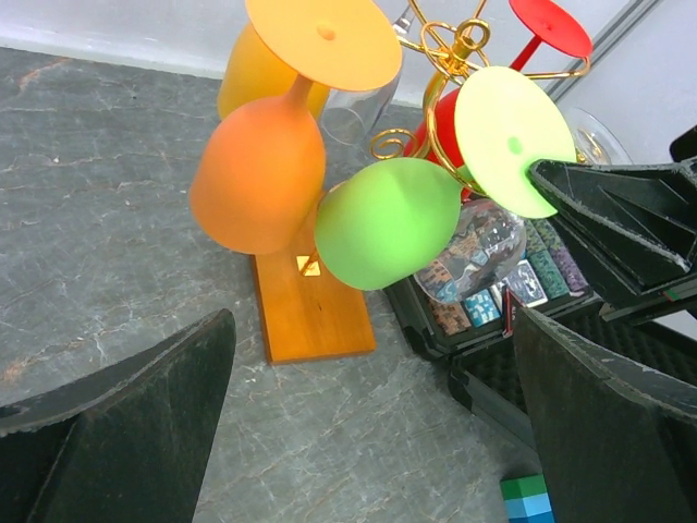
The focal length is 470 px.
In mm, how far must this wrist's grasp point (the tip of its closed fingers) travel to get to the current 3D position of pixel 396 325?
432

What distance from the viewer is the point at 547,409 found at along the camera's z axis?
0.116m

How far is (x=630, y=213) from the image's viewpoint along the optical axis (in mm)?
216

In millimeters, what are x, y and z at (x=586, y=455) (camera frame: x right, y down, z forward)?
(49, 40, 94)

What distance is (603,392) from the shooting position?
86mm

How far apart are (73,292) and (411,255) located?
320mm

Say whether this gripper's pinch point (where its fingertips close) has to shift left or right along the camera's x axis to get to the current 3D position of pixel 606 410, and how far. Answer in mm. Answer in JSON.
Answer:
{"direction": "right", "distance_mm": 40}

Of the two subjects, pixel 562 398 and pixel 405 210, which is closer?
pixel 562 398

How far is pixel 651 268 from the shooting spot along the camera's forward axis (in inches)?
7.99

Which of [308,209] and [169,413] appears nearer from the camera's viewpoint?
[169,413]

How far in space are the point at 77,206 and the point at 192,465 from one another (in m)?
0.447

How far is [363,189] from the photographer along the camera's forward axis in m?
0.317

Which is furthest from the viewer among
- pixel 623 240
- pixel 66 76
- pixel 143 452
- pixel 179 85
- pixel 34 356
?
pixel 179 85

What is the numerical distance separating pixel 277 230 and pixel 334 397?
0.796 feet

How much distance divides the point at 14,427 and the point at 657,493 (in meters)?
0.095

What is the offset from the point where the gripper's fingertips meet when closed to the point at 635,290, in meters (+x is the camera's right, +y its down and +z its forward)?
(0.130, -0.005, 0.068)

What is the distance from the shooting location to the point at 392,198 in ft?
1.010

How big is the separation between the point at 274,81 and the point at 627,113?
718 mm

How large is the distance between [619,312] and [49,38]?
656mm

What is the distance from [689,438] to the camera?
0.202 feet

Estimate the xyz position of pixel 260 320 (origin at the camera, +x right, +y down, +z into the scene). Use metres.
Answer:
(-0.091, 0.062, 0.501)

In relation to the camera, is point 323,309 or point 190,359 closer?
point 190,359

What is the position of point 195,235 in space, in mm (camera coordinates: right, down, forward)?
(-165, -28, 523)

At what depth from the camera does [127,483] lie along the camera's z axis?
0.288ft

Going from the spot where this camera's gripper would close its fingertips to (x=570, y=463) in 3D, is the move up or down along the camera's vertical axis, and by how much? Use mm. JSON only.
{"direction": "down", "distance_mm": 27}

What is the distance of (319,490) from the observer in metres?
0.445

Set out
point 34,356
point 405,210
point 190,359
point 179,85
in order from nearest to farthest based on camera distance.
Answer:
point 190,359
point 405,210
point 34,356
point 179,85
